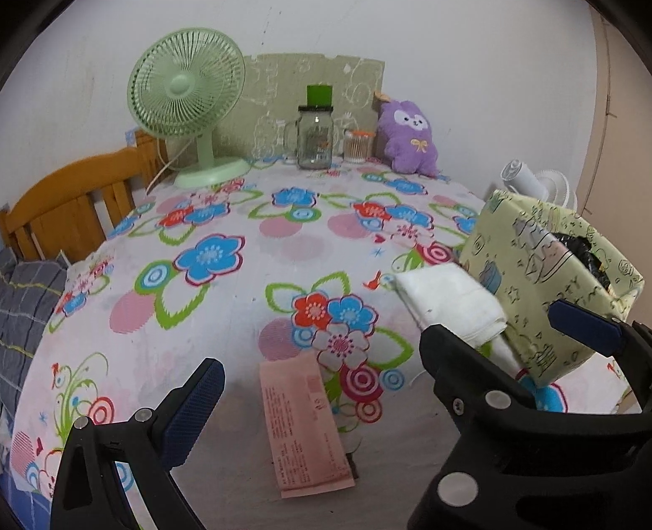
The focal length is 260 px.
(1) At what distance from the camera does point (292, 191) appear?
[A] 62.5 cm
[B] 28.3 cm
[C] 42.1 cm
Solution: C
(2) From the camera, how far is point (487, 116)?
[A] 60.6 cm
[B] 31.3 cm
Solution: A
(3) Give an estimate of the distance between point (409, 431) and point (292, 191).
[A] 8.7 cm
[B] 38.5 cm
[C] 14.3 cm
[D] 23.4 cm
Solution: B
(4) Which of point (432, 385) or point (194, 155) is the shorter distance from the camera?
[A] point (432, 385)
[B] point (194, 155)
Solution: A
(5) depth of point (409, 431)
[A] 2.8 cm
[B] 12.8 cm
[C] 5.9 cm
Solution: B
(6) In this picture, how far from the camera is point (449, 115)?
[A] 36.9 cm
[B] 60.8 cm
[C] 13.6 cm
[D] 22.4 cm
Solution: B
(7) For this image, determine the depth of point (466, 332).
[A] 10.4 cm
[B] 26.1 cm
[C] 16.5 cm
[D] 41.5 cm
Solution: C
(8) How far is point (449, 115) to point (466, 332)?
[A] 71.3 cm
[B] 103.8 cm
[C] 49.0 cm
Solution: A
